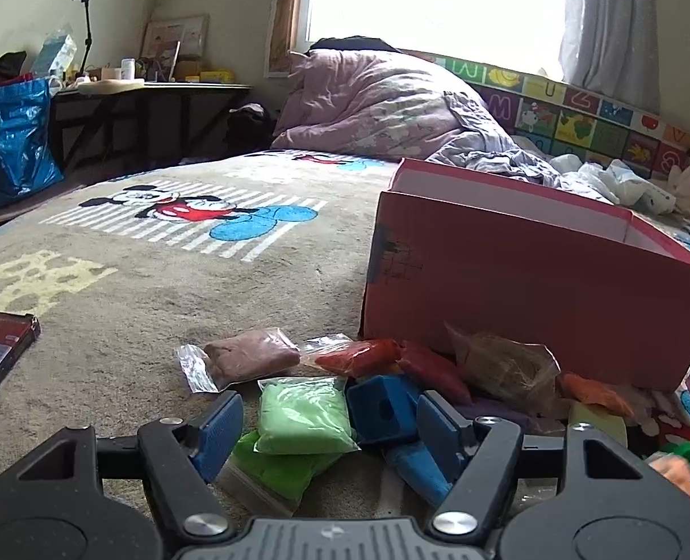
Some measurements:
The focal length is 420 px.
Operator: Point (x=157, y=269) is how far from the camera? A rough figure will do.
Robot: about 14 inches
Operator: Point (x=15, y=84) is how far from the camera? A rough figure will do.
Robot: about 31 inches
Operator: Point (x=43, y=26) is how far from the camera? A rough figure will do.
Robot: about 45 inches
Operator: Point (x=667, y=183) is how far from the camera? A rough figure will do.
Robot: about 55 inches
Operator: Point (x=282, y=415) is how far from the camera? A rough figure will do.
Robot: about 7 inches
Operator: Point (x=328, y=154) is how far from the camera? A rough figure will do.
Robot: about 46 inches
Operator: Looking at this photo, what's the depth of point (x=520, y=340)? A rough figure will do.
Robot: about 11 inches
